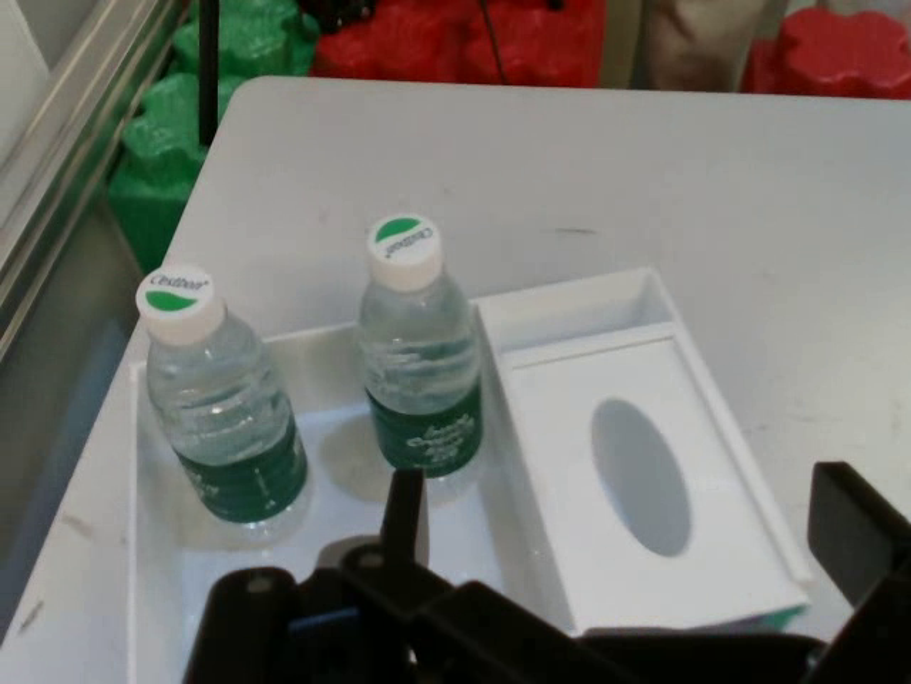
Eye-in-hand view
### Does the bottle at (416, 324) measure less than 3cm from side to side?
no

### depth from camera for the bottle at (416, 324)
38.5cm

